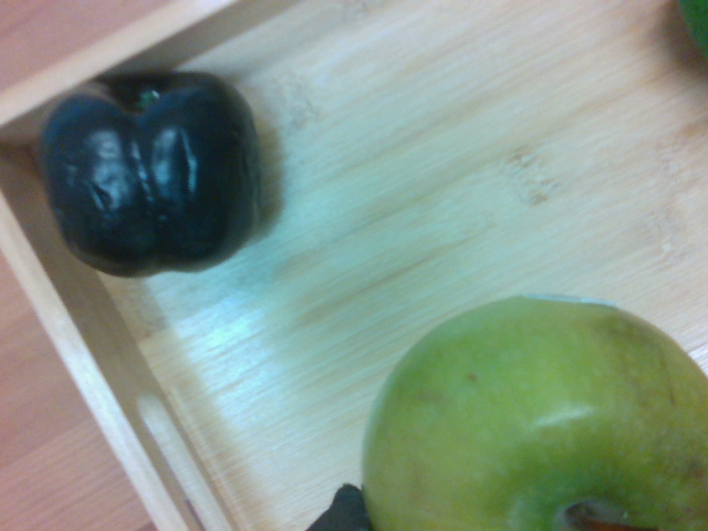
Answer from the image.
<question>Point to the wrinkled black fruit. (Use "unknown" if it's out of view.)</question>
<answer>x=149, y=168</answer>
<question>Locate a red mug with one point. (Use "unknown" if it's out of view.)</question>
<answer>unknown</answer>
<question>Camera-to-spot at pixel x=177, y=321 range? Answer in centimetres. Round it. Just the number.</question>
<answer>23</answer>
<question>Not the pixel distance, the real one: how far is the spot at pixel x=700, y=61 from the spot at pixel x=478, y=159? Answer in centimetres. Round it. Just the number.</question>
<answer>8</answer>
